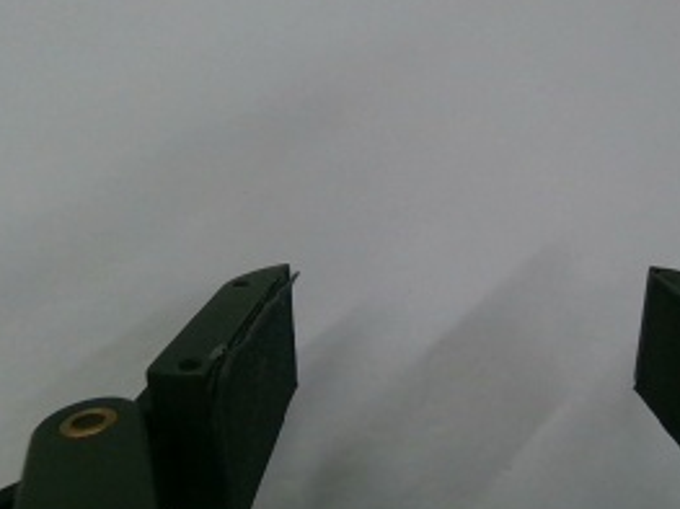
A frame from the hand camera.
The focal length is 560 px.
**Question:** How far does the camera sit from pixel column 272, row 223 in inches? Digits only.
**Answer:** 5.4

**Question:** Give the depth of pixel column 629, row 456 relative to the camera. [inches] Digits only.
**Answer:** 4.4

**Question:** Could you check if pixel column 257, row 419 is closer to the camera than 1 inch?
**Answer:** No.

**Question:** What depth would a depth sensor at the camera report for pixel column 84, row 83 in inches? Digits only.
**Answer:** 6.2

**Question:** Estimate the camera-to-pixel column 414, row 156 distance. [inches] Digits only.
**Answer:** 5.8

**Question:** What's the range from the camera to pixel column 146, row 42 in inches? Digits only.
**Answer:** 6.5

